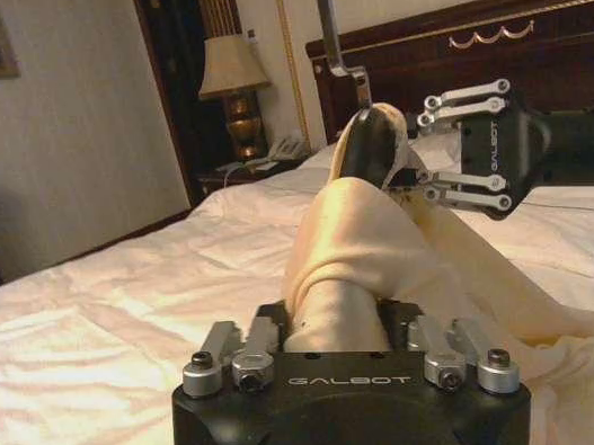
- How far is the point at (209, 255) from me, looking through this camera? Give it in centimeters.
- About 131.9 centimeters from the camera.
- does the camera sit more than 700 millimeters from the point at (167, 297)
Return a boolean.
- True
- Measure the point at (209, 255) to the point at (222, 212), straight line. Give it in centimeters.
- Estimated: 47.3 centimeters.
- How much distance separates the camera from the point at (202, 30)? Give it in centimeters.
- I'd estimate 345.8 centimeters.
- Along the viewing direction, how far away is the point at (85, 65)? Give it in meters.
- It's about 3.317 meters away.
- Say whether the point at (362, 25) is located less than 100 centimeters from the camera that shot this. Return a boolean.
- False
